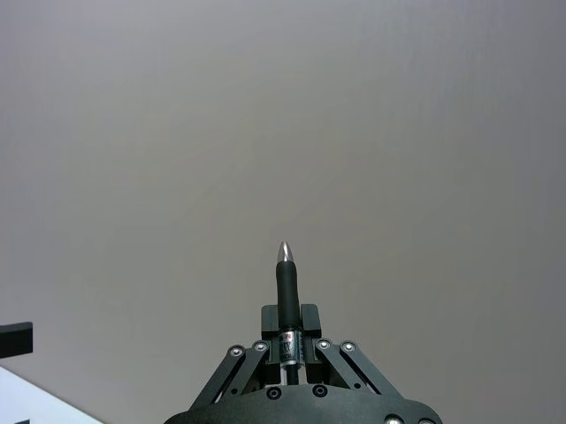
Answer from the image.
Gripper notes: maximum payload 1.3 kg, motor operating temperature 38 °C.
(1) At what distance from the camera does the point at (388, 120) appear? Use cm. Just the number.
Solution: 27.0
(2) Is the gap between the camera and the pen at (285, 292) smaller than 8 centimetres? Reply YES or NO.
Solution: NO
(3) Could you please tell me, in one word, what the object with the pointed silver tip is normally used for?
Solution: Writing
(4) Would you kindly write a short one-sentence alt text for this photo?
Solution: A dark robotic gripper holds a black and silver pen in front of a plain grey surface.
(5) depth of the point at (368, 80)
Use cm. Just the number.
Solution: 27.6
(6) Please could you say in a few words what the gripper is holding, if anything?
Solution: A black and silver pen
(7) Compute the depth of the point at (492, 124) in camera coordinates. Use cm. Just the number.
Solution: 24.0
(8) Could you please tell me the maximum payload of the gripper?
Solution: The gripper's maximum payload is 1.3 kg.
